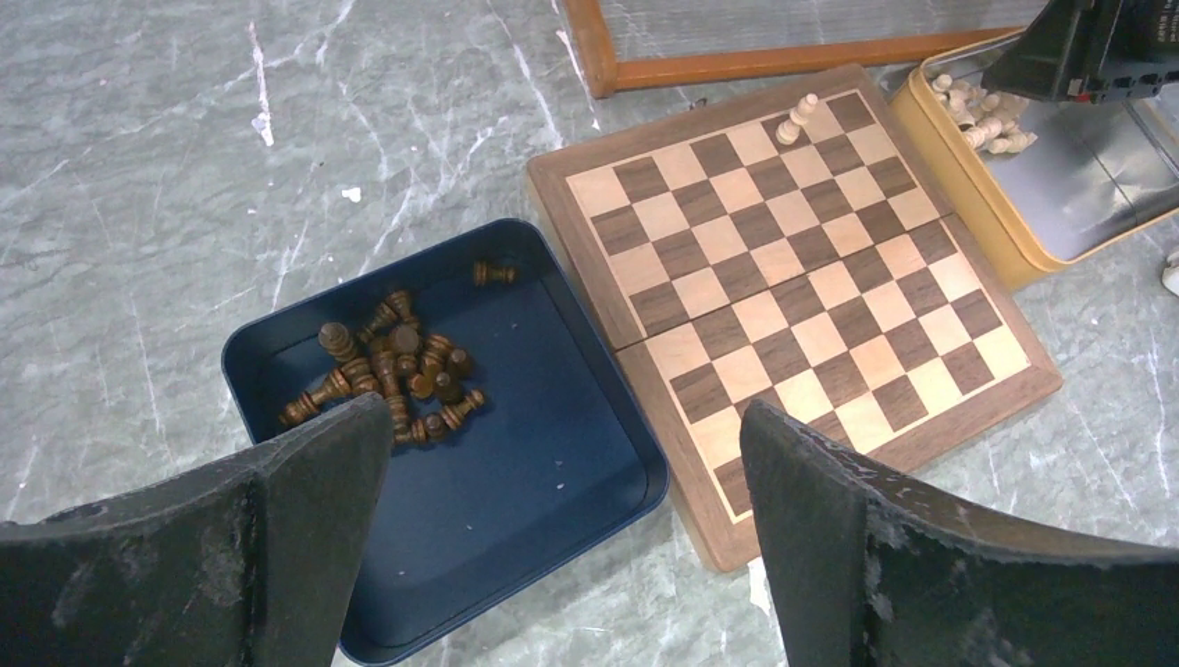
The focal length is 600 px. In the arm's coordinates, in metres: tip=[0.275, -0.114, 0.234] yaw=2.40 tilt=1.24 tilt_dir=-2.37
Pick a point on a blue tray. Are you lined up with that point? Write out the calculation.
Blue tray: at (515, 457)
Where the gripper would land if lowered vertically: (515, 490)
Error right in the image ≈ -0.001 m
Error up in the image ≈ 0.019 m
Image right, in the arm's axes = (cos(yaw), sin(yaw)) = (cos(2.40), sin(2.40)) = (-0.737, 0.675)
Image up, in the arm's axes = (-sin(yaw), cos(yaw)) = (-0.675, -0.737)
Move = error right × image right + error up × image up = -0.001 × (-0.737, 0.675) + 0.019 × (-0.675, -0.737) = (-0.012, -0.015) m
New position = tip + move = (0.275, -0.114) + (-0.012, -0.015) = (0.263, -0.129) m
Distance to move = √((-0.012)² + (-0.015)²) = 0.019 m
Lined up (within 0.02 m)? 0.019 < 0.02, so yes
